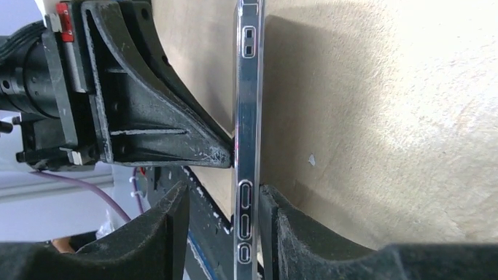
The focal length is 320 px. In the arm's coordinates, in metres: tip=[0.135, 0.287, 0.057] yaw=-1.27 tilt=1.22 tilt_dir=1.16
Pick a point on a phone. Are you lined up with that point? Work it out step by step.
Phone: at (249, 6)
Where the gripper would land if lowered straight down: (305, 174)
Error right in the picture: about 0.003 m
Error up in the picture: about 0.080 m
Picture right, in the arm's axes = (cos(yaw), sin(yaw)) = (cos(-1.27), sin(-1.27)) = (0.296, -0.955)
Picture up, in the arm's axes = (-sin(yaw), cos(yaw)) = (0.955, 0.296)
Move = error right * picture right + error up * picture up = 0.003 * (0.296, -0.955) + 0.080 * (0.955, 0.296) = (0.077, 0.021) m
New position = tip + move = (0.135, 0.287) + (0.077, 0.021) = (0.212, 0.308) m
Length of the move = sqrt(0.077^2 + 0.021^2) = 0.080 m
Lined up (within 0.02 m)? 0.080 >= 0.02, so no
